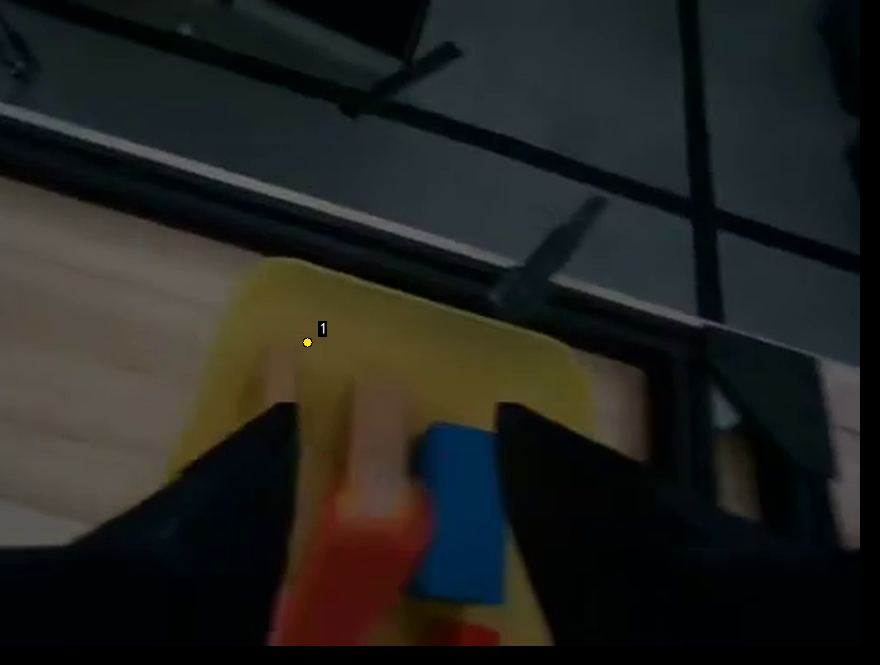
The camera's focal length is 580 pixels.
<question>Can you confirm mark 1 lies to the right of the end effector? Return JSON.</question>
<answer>{"value": false}</answer>
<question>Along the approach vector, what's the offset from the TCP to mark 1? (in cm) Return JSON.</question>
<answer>{"value_cm": 8.9}</answer>
